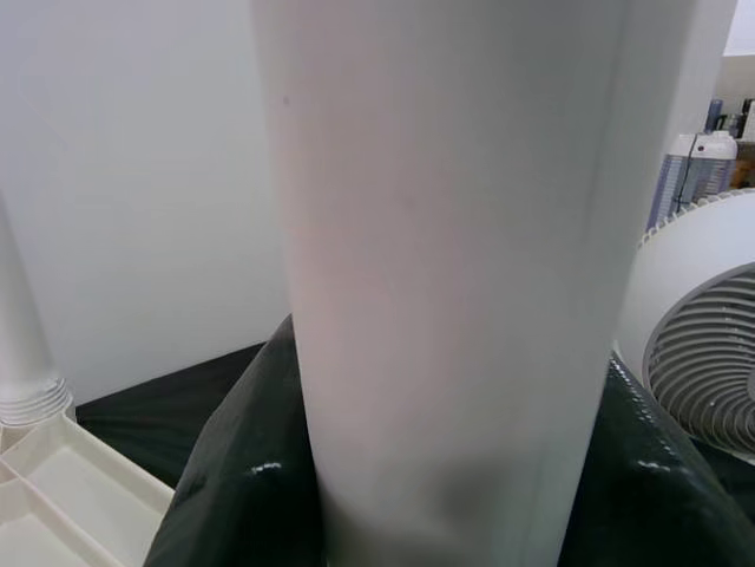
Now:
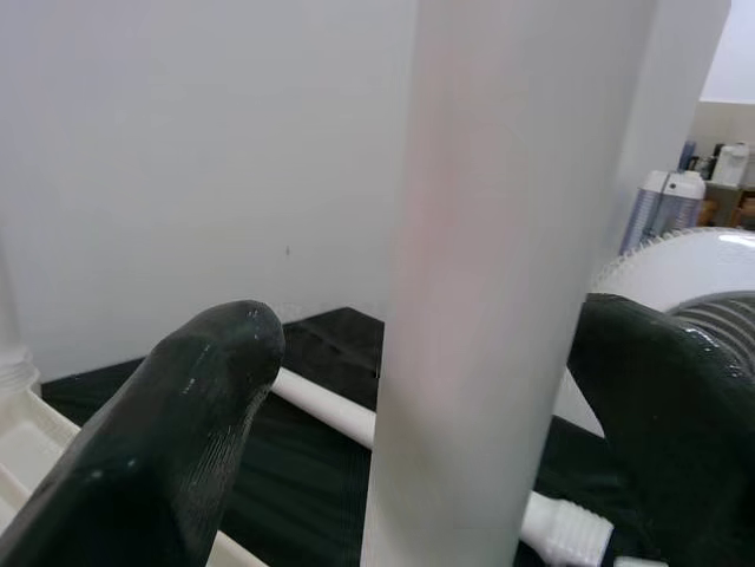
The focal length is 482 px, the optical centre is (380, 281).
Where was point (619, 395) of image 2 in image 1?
on the gripper
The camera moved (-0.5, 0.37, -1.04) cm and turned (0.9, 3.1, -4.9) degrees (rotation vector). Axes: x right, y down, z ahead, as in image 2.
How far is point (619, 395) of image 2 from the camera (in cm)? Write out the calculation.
Same point in image 1: it moves with the camera, so can't triangulate
Depth ≈ 8.0 cm
